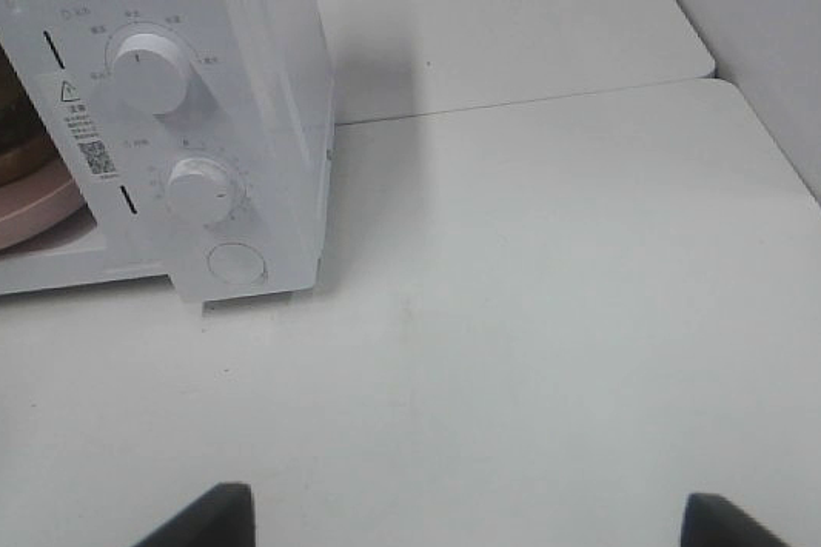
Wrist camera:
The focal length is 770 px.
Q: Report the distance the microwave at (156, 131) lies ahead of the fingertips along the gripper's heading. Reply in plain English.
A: In the gripper's forward direction, the gap from the tips to the microwave at (156, 131) measures 0.342m.
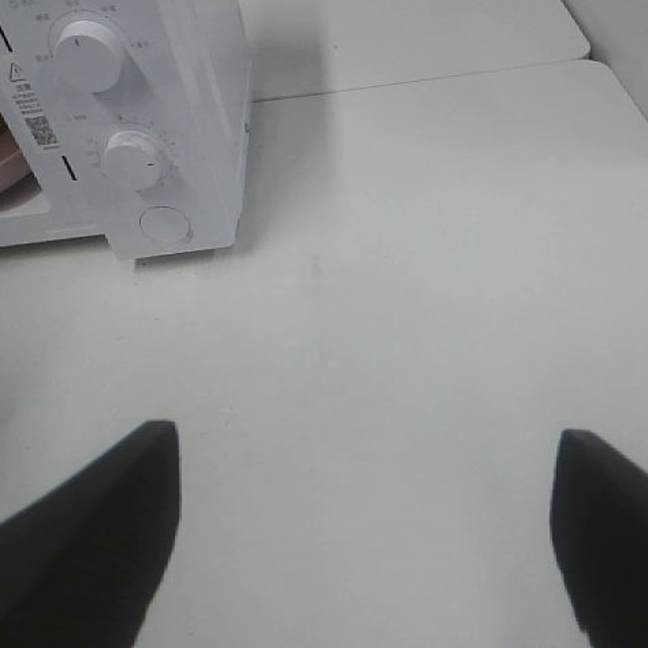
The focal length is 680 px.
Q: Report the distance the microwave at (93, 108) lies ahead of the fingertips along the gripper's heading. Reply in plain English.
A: In the gripper's forward direction, the gap from the tips to the microwave at (93, 108) measures 0.342m.
